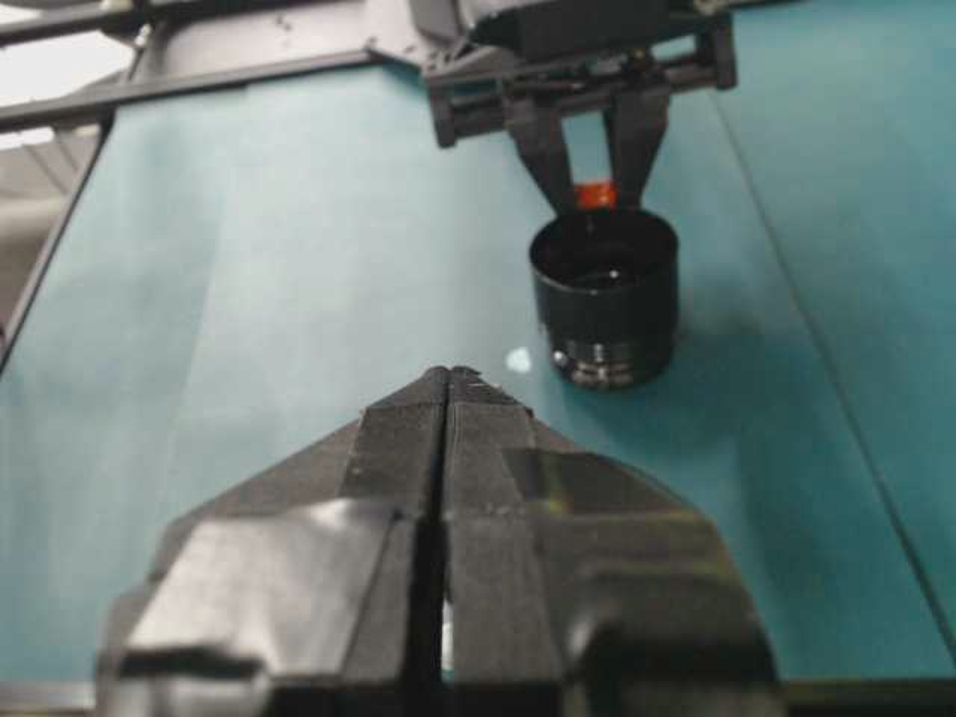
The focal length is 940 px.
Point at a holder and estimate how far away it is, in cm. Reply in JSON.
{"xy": [605, 299], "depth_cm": 42.1}
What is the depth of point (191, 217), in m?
0.648
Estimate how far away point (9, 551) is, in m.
0.456
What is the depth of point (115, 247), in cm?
63.4
